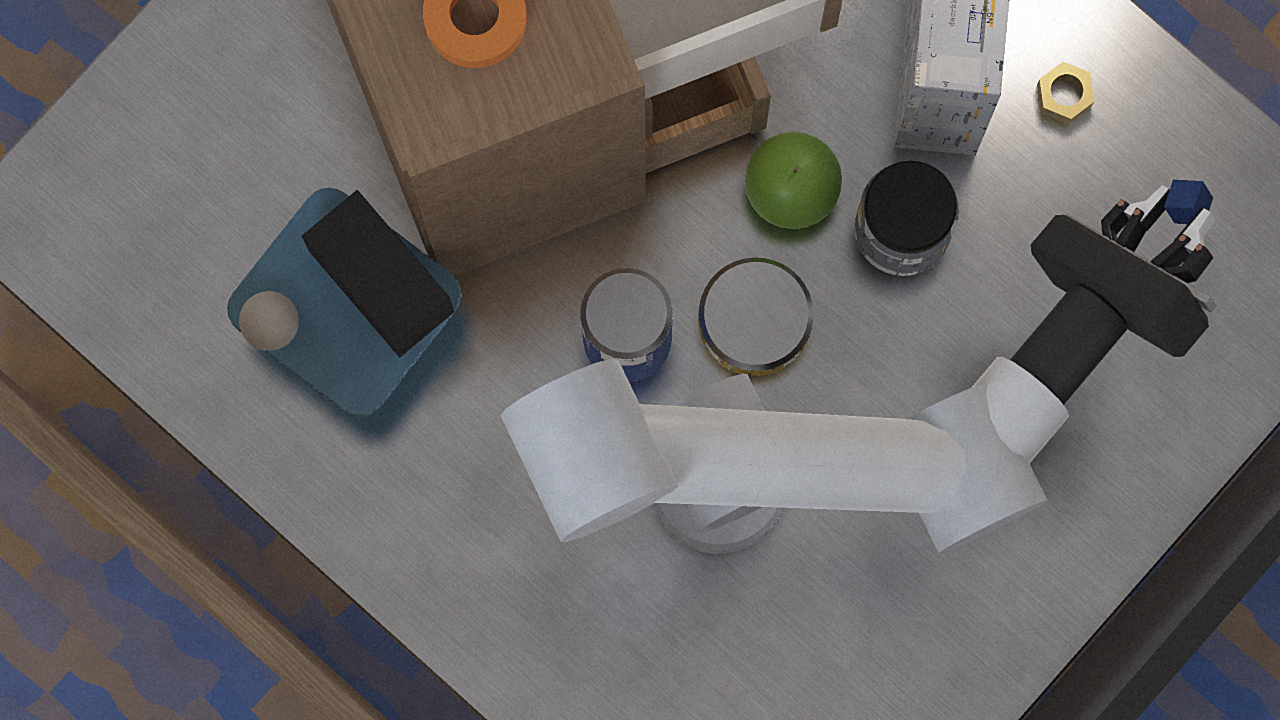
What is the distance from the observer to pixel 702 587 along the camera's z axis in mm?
2807

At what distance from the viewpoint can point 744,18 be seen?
2.502 m

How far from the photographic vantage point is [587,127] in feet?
8.256

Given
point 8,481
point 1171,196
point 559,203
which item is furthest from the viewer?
point 8,481

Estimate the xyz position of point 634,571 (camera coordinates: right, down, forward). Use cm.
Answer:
(-0.4, 15.6, 280.9)

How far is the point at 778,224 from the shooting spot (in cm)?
281.1

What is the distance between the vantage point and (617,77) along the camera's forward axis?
2461mm

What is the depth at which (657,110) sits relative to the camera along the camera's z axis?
284.7 centimetres

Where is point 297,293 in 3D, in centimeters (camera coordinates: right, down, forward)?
(-24.9, -4.8, 275.7)

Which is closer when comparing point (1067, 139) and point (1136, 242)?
point (1136, 242)

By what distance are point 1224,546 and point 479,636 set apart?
549mm

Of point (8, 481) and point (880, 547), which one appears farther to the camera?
point (8, 481)

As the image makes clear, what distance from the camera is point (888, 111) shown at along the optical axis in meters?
2.860

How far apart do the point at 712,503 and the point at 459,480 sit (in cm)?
52.4

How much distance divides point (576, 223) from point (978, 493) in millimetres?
524

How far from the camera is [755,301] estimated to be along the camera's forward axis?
280.3 cm

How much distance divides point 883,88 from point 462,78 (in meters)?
0.501

